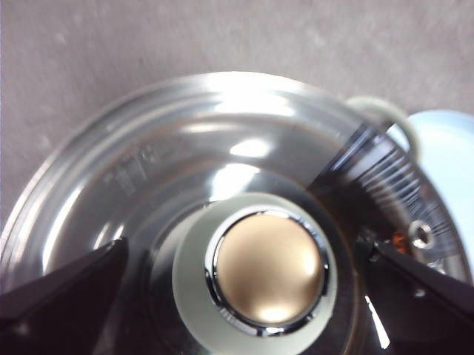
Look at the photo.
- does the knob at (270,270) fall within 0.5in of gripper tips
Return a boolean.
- false
